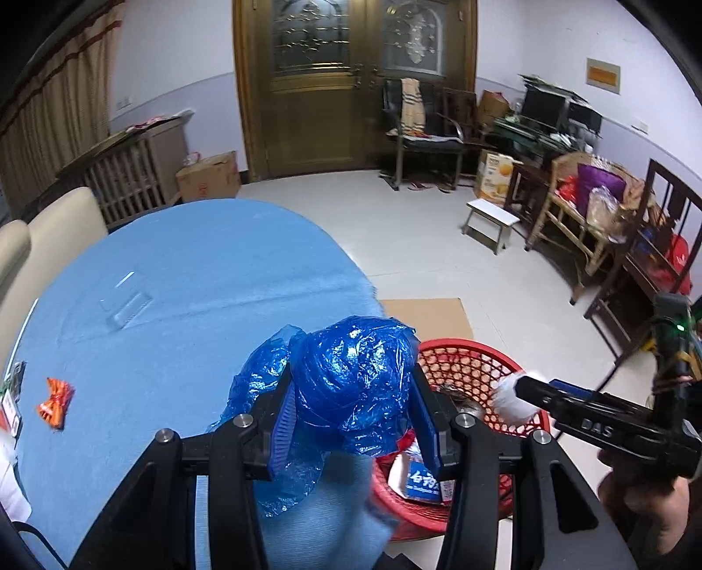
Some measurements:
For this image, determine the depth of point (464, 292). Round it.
49 inches
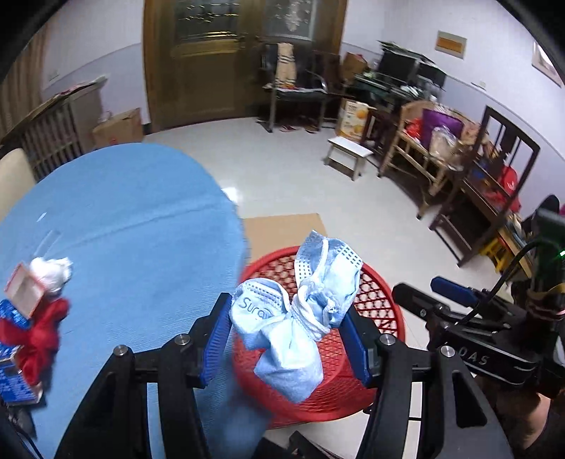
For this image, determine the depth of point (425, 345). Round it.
29 inches
